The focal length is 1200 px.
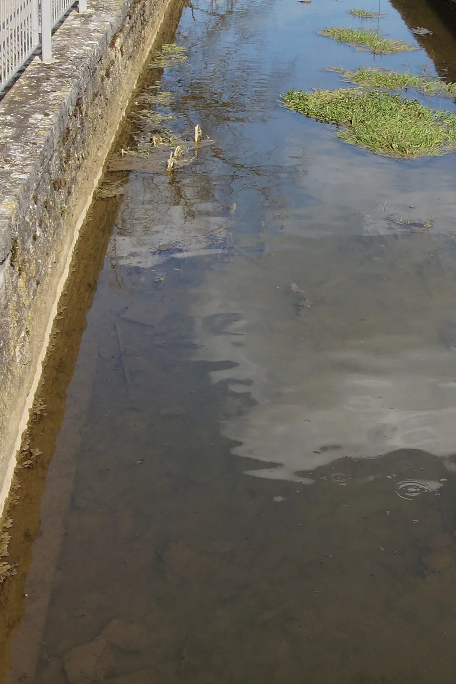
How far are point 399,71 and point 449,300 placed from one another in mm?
6264

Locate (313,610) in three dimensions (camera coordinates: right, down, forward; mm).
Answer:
(323, 994, 4572)

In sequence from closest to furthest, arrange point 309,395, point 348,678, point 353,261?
point 348,678
point 309,395
point 353,261

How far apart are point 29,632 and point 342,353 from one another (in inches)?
97.4

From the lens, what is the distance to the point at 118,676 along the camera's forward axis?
4267 millimetres

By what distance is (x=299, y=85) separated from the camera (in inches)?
466

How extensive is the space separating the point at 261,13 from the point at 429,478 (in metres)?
11.6

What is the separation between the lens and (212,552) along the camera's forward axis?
487 centimetres

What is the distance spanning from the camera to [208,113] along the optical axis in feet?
35.6

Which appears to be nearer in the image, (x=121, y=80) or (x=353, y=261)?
(x=353, y=261)

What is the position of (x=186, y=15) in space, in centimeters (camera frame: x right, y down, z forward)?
(-56, -431, 1556)

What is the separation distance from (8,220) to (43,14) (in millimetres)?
3160

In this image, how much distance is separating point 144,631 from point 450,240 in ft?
14.2

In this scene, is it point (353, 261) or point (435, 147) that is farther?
point (435, 147)

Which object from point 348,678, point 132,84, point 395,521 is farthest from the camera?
point 132,84

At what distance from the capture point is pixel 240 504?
5.17m

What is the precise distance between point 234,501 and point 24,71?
385 centimetres

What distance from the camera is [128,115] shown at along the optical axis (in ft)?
35.2

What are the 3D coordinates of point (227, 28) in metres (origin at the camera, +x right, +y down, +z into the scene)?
(-0.01, -3.93, 14.73)

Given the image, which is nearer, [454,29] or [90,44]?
[90,44]

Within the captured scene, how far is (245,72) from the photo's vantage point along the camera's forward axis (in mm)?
12365

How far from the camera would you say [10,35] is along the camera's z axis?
7037 mm

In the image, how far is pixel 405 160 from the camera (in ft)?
31.7
